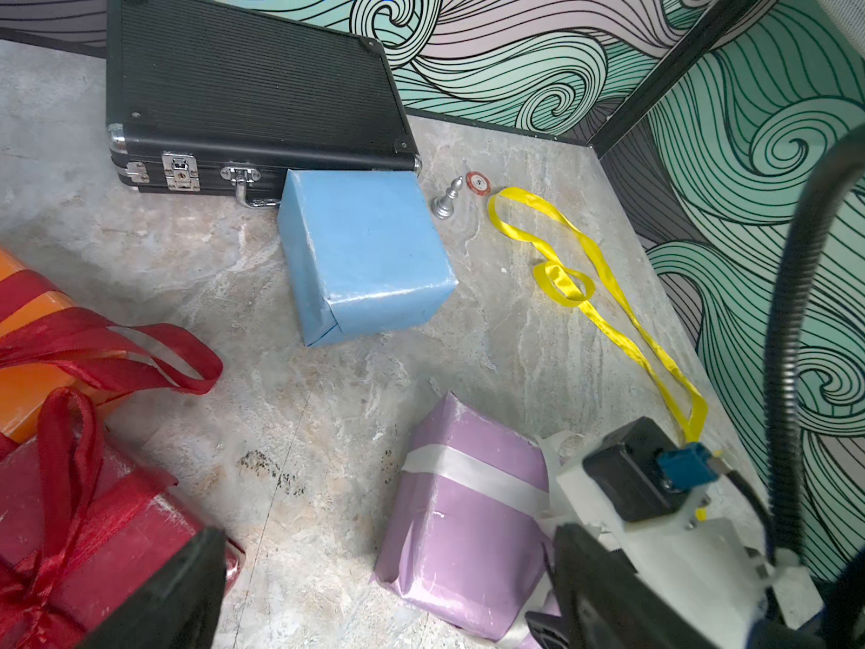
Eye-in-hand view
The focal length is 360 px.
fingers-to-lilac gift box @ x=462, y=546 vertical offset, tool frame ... 145 mm down
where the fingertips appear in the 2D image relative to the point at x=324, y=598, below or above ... above
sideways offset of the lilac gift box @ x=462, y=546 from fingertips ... 50 mm right
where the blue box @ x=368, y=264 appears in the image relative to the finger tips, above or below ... above
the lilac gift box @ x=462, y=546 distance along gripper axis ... 96 mm
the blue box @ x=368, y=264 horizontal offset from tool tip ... 17 mm left
